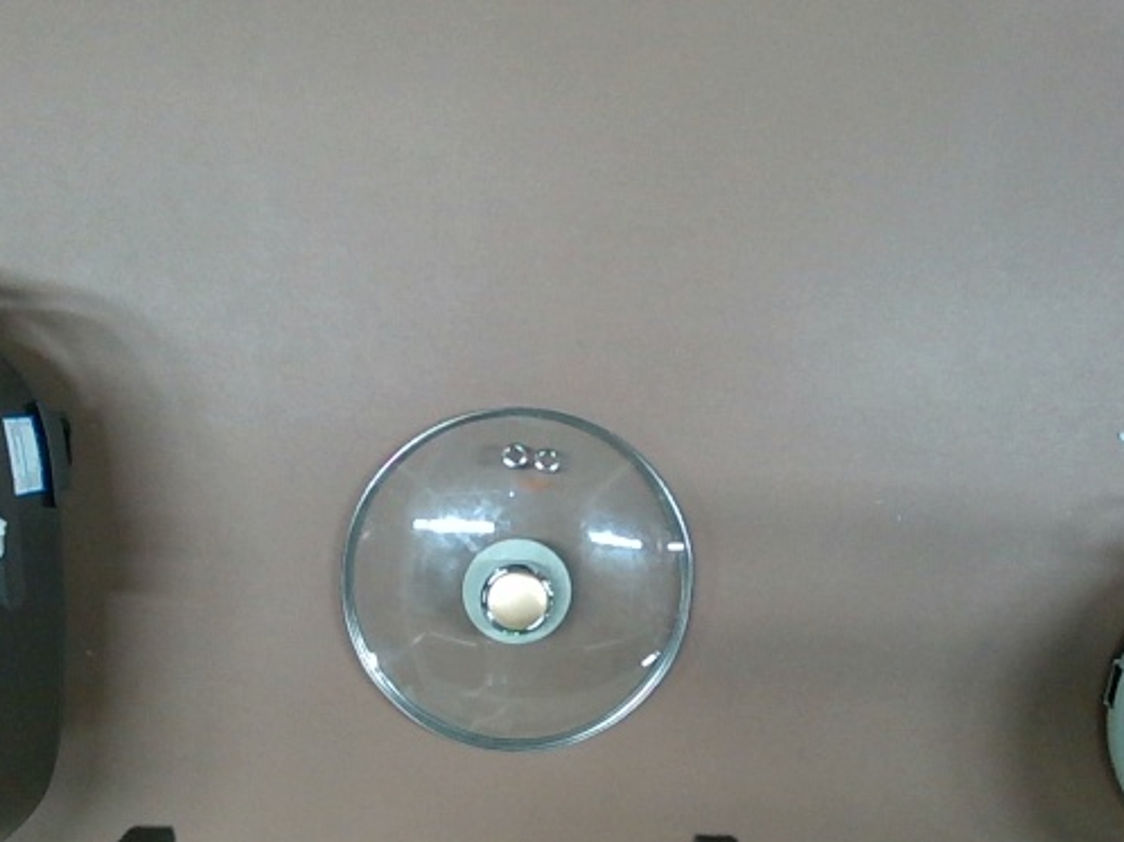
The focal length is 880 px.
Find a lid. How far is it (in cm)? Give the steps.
Location: (520, 558)
Endpoints: (344, 579), (691, 579)
Span in the image = 691 - 344 = 347 px
Physical span ≈ 23.9 cm
Depth = focal length * physical span / span in the image = 880 * 23.9 / 347 = 60.6 cm
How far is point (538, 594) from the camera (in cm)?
55.0
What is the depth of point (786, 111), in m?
0.56
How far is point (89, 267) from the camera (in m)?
0.57
